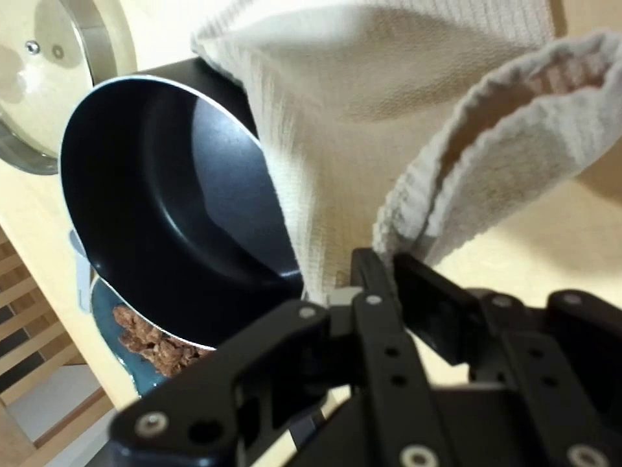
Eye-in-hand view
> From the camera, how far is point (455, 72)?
~10.3 in
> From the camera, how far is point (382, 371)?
~3.6 in
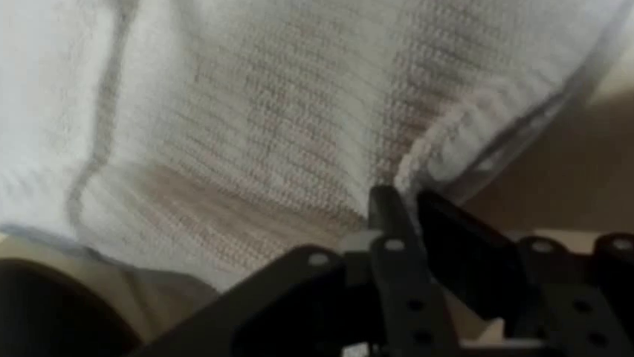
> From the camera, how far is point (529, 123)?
~6.4 in
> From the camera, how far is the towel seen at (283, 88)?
~7.6 in
